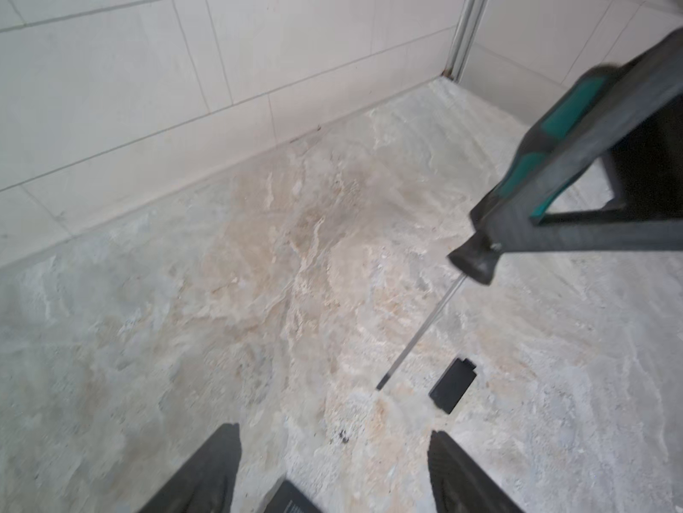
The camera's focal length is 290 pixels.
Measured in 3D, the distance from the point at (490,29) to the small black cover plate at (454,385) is 67.3 centimetres.
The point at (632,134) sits 11.2 centimetres from the camera.
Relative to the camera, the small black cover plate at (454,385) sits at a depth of 29.5 centimetres.
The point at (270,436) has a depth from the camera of 26.3 centimetres.
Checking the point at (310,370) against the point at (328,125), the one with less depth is the point at (310,370).
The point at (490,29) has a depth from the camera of 62.1 centimetres.
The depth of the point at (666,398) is 30.3 centimetres.
